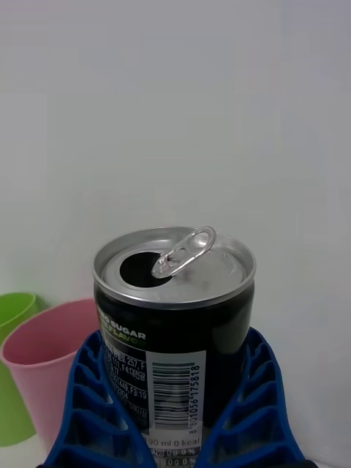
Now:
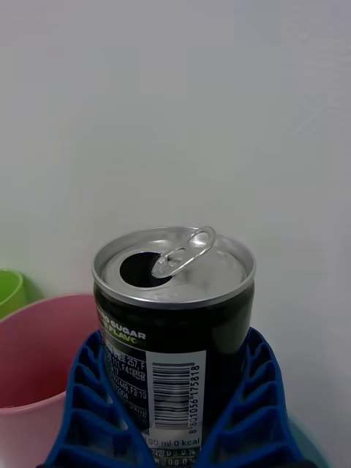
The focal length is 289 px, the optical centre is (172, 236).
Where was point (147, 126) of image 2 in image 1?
[118, 178]
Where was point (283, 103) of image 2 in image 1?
[192, 160]
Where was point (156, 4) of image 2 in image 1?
[117, 109]
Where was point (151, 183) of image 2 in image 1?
[124, 213]
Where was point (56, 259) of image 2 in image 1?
[62, 276]
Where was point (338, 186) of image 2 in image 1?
[229, 204]
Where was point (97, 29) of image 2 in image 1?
[83, 122]
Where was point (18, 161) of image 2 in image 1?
[31, 207]
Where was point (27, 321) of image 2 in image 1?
[43, 322]
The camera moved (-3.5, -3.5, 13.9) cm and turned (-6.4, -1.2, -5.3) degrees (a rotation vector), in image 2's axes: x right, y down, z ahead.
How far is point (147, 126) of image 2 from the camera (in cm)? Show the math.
Match in image 1: (118, 178)
Lens distortion: small
Corrected for the turn = (118, 178) rotated by (6.4, 1.2, 5.3) degrees = (130, 139)
Parallax in x = 130 - 147 = -17 px
Pixels from centre = 130 - 172 = -42 px
Depth = (focal length × move right - pixels from centre × move ahead) / parallax = (289 × (-3.5) - (-42) × 13.9) / (-17) = (-1011.5 - (-583.8)) / (-17) = -427.7 / (-17) = 25.2 cm
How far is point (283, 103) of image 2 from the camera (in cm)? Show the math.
Match in image 1: (192, 160)
Lens distortion: small
Corrected for the turn = (192, 160) rotated by (6.4, 1.2, 5.3) degrees = (208, 127)
Parallax in x = 208 - 283 = -75 px
Pixels from centre = 208 - 172 = 36 px
Depth = (focal length × move right - pixels from centre × move ahead) / parallax = (289 × (-3.5) - 36 × 13.9) / (-75) = (-1011.5 - 500.4) / (-75) = -1511.9 / (-75) = 20.2 cm
